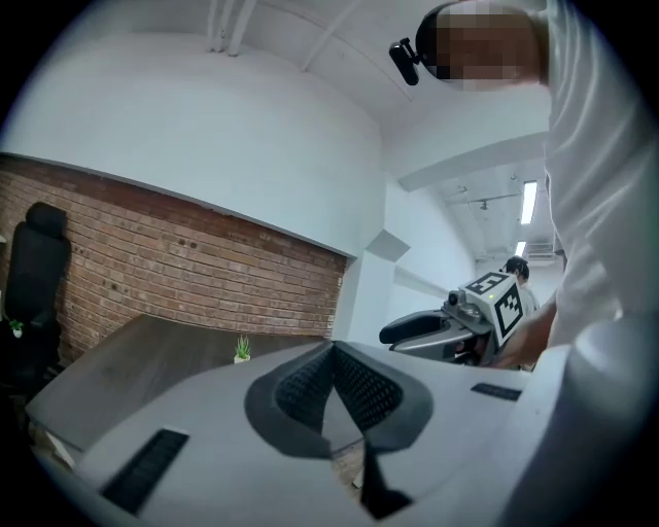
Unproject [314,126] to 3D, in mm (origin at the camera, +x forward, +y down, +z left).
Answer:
(983, -1077, 112)

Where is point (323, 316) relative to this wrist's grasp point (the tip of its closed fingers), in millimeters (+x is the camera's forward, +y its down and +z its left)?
(1047, 357, 47)

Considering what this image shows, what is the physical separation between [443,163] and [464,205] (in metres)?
2.166

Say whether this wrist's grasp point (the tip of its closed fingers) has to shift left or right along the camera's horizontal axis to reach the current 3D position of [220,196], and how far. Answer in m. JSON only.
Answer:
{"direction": "left", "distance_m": 0.571}

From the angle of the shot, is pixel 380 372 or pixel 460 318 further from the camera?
pixel 460 318

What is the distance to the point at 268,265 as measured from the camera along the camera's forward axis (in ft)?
3.097

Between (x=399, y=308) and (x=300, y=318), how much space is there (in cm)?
116.5

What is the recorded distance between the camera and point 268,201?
81.8cm

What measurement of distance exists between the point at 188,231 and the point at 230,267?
31.9 centimetres

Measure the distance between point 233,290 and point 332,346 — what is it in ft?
3.026

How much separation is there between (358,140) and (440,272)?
6.979 feet

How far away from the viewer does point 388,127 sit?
1341 mm

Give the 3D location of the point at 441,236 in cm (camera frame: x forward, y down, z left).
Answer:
(218.1, -43.8, -181.5)

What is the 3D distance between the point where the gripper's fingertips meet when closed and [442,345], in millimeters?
131

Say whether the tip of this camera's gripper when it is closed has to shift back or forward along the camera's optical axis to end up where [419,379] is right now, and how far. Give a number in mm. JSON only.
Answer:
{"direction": "back", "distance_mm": 56}

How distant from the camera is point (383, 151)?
52.87 inches

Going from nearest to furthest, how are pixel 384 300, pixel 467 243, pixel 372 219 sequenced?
pixel 372 219
pixel 384 300
pixel 467 243

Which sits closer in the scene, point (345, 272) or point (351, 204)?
point (351, 204)

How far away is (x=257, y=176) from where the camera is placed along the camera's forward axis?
0.782 metres

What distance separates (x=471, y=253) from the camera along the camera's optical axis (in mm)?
3470

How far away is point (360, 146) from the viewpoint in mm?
1240

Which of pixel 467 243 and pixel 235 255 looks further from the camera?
pixel 467 243

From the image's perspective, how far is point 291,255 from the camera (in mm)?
1031

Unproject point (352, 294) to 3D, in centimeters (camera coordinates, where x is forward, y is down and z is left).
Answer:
(111.9, 23.3, -17.4)

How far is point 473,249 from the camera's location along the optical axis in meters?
3.547

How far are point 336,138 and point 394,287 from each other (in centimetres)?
154.8

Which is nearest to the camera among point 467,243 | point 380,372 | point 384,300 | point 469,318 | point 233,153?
point 380,372
